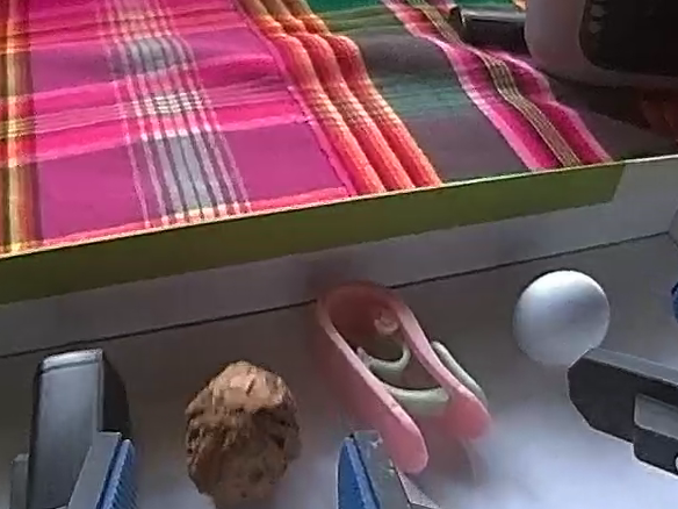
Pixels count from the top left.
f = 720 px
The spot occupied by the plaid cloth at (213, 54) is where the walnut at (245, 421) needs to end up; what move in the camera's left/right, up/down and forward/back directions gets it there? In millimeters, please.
11 to the left; 116 up; 143 forward
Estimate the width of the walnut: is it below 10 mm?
no
